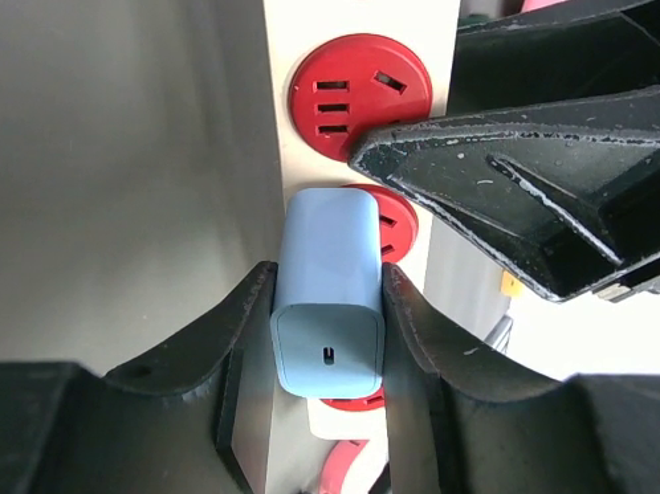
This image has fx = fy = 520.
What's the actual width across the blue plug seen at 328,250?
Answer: 2.5 centimetres
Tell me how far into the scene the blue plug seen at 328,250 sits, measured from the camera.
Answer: 12.9 centimetres
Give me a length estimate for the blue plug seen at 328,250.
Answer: 5.6 centimetres
